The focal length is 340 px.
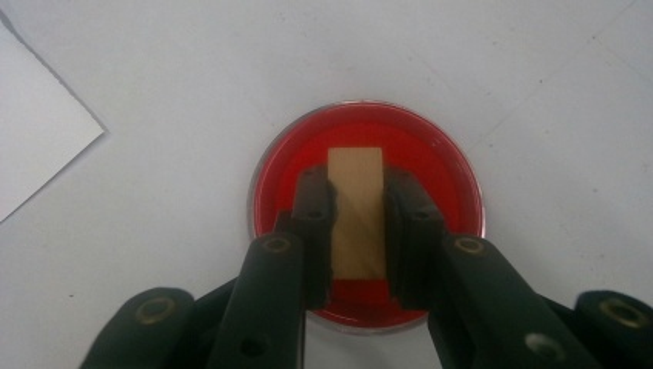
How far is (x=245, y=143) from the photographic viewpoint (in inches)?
5.17

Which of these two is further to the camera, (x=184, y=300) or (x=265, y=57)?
(x=265, y=57)

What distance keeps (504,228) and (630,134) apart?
2.67 inches

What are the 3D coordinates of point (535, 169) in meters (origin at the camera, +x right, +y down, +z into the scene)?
(0.082, -0.006, 0.130)

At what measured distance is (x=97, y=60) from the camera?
0.461 feet

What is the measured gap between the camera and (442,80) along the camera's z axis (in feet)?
0.457

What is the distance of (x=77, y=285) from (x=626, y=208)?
204mm

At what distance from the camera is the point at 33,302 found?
11.6 cm

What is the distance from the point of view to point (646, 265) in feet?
0.399

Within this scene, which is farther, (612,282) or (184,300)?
(612,282)

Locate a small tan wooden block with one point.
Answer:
[354,209]

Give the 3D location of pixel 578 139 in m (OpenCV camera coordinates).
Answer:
(0.101, -0.018, 0.133)

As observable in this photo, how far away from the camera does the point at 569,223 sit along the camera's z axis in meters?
0.125

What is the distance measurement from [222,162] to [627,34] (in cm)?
18.2

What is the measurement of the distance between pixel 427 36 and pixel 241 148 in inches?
3.67

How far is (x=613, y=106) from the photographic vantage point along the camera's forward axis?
5.39 inches

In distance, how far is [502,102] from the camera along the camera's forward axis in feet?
0.450

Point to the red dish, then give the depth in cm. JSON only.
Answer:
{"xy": [431, 154], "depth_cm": 11.7}

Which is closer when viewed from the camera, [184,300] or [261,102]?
[184,300]
